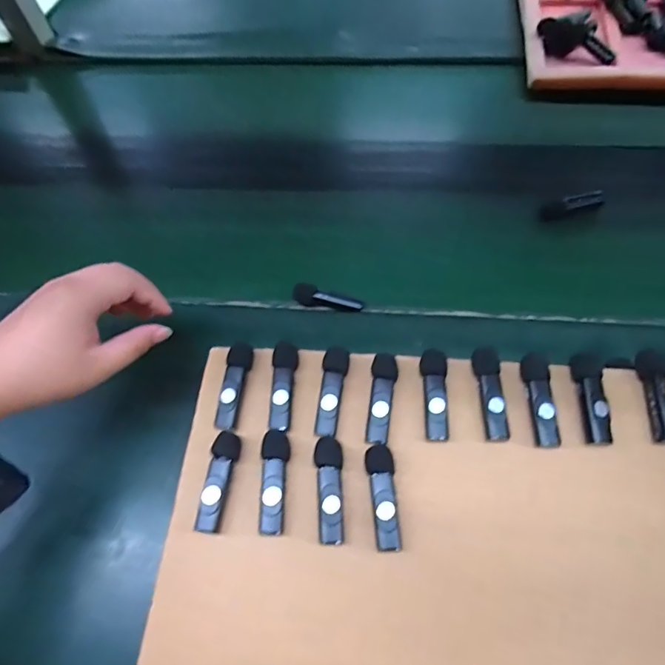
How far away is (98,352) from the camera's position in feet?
1.01

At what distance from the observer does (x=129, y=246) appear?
0.78 metres

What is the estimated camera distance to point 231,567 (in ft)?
0.95

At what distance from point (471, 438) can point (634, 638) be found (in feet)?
0.46

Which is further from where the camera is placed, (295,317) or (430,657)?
(295,317)

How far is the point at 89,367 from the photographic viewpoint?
0.31 meters

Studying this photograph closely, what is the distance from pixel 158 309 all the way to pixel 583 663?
13.98 inches

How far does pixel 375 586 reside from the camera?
0.29 m

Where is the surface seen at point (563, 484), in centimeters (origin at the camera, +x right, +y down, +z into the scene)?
(14.9, 9.8, 30.1)

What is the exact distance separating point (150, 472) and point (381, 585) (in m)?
0.24

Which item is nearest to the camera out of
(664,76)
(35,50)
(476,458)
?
(476,458)

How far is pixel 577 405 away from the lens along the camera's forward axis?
32.1 cm

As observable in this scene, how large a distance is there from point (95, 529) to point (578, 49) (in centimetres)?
74.0

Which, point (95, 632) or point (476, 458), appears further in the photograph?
point (95, 632)

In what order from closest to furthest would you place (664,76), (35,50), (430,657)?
(430,657) < (664,76) < (35,50)

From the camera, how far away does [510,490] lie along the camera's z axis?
304 mm

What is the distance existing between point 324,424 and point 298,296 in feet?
0.50

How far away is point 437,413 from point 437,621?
125mm

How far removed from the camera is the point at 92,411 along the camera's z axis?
38.1cm

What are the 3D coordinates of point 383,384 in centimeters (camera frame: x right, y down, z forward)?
(3.7, 3.7, 33.2)

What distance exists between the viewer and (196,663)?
271mm

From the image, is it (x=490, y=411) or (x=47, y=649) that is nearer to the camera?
(x=490, y=411)

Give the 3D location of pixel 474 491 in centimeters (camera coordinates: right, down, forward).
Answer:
(9.3, 10.5, 30.7)
